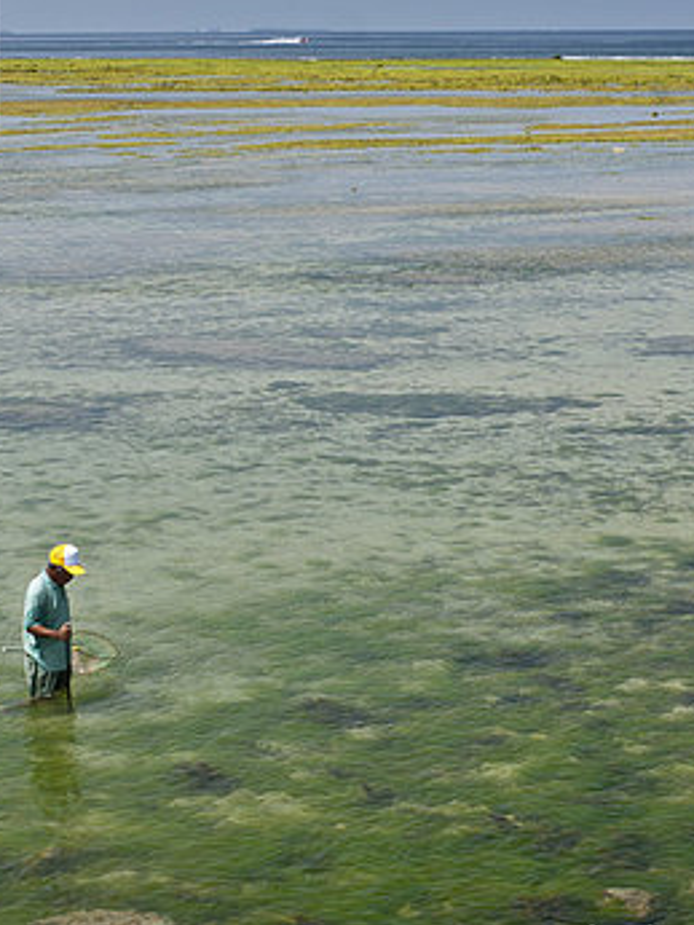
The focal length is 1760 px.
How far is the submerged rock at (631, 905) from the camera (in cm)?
1105.5
